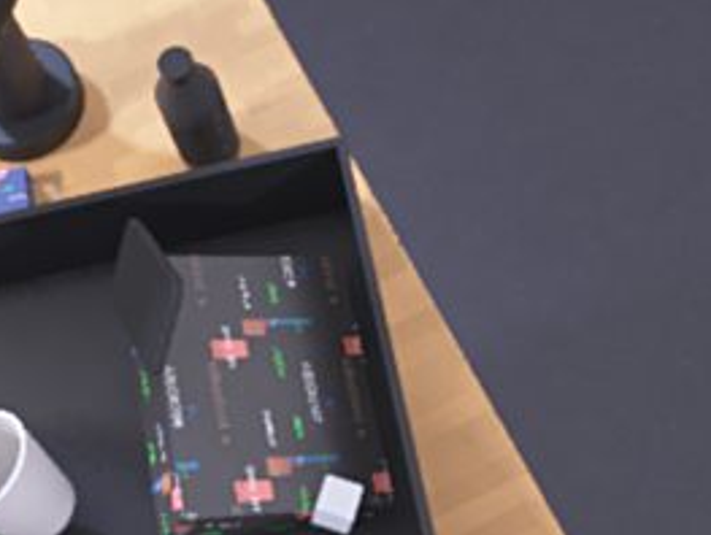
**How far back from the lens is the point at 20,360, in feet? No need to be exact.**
4 feet.

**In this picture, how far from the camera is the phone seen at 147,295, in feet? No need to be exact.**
3 feet.

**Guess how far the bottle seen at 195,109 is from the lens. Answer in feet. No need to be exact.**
4 feet.

